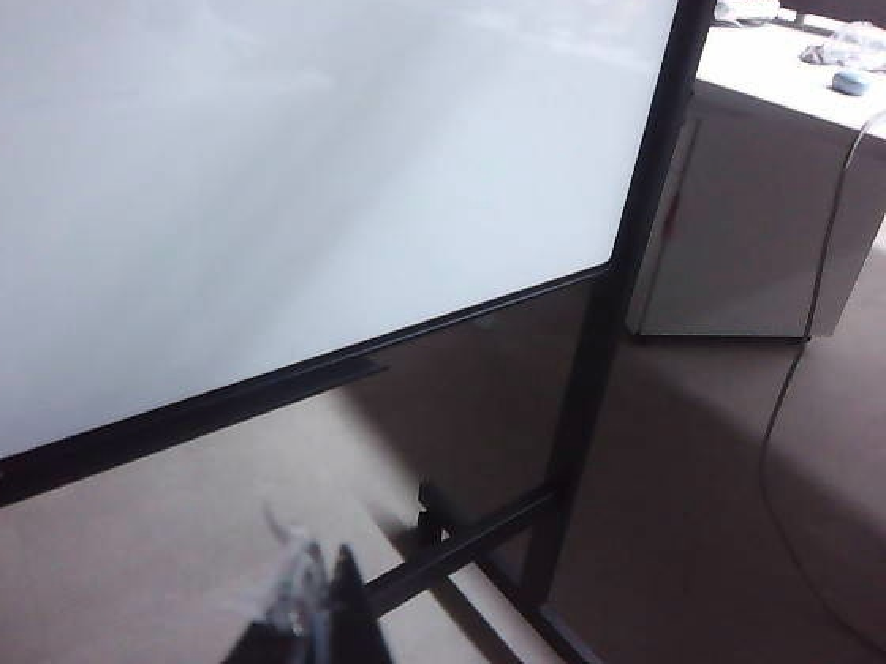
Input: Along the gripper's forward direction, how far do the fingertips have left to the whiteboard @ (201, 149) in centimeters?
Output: 34.9
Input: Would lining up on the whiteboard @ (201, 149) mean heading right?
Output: no
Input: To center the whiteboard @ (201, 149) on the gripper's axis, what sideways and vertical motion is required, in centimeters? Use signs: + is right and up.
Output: -10.8, -5.7
